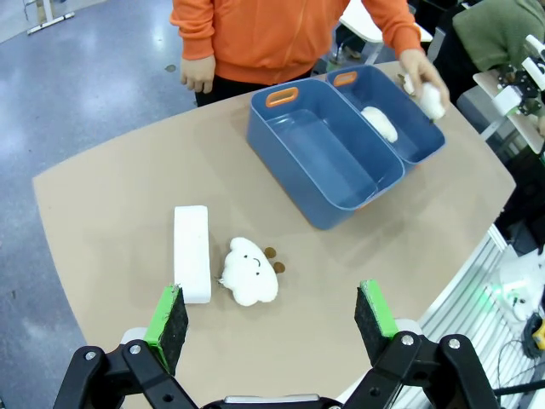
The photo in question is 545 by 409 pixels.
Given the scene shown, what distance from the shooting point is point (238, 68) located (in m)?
0.680

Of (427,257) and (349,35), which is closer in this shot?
(427,257)

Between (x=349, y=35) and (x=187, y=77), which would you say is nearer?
(x=187, y=77)

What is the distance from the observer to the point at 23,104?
1524 mm

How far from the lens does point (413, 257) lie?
56.8 centimetres

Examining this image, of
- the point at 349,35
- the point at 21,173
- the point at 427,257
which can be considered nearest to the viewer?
the point at 427,257

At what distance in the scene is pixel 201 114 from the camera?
0.609 meters

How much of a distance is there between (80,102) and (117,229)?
1694 mm

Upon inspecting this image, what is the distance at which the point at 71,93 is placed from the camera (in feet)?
5.433

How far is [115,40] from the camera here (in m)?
2.003

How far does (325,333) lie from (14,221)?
1592 mm

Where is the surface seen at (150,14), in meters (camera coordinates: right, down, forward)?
(-1.112, -1.778, 2.271)

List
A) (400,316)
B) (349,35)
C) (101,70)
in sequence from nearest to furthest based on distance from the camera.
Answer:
(400,316) → (101,70) → (349,35)

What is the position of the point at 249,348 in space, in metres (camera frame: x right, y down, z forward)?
(-0.034, 0.206, 0.424)

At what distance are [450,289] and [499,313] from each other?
0.783 feet

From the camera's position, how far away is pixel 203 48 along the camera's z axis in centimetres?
57.5

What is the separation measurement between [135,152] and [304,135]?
34.5 cm

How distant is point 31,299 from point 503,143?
356.1cm

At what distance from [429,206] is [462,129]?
0.423 meters

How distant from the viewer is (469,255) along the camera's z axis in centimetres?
61.2

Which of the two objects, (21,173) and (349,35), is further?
(349,35)

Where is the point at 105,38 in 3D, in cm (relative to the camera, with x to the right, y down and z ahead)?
(-136.4, -139.0, 199.2)

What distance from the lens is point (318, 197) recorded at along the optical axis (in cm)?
48.1
